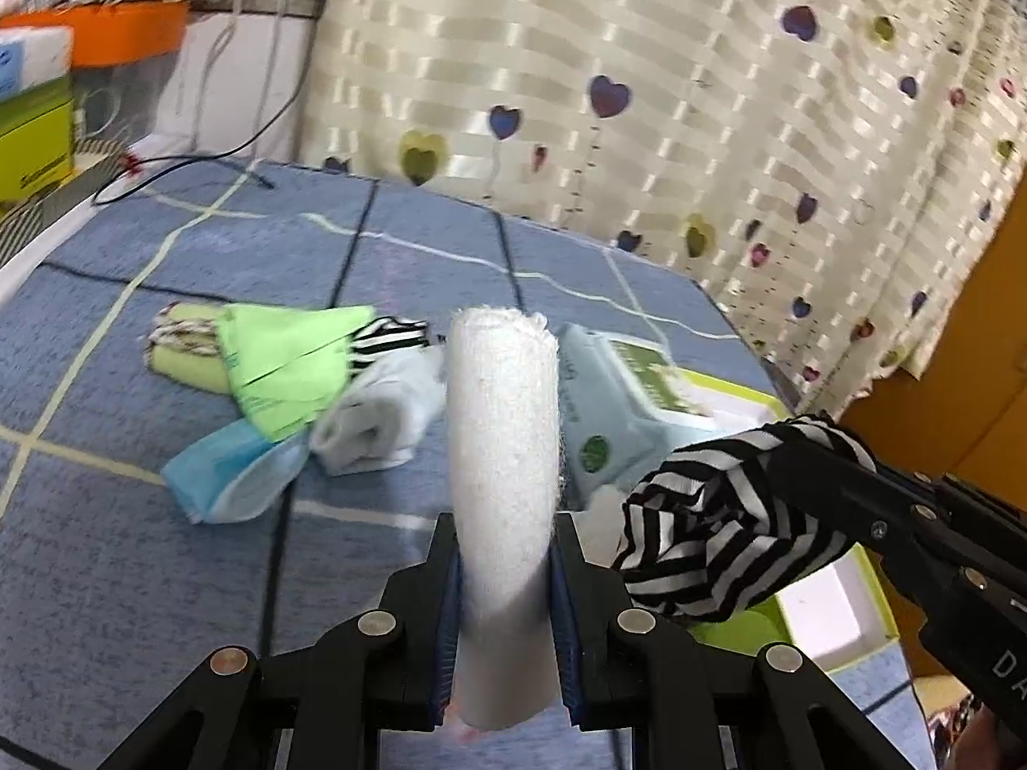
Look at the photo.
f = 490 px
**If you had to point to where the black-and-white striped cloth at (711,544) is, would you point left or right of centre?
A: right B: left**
A

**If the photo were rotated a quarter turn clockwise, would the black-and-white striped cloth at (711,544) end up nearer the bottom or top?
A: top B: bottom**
B

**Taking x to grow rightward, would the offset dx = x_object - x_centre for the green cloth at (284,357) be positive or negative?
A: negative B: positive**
A

